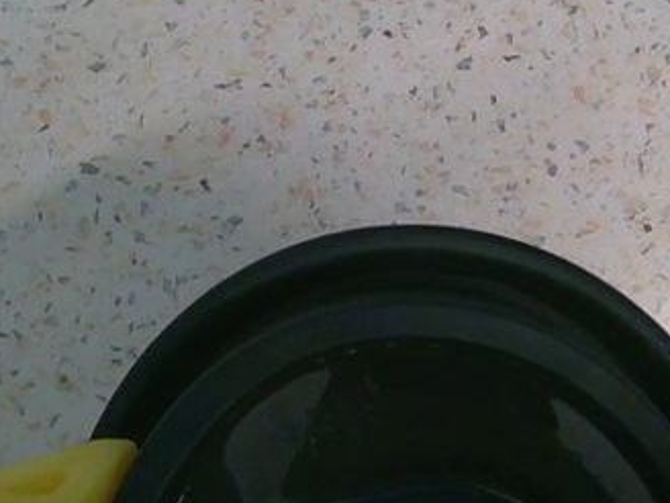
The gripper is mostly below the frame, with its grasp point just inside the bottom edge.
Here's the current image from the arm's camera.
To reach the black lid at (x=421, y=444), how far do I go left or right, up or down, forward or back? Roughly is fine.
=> Right: 0 cm, up: 1 cm and back: 0 cm.
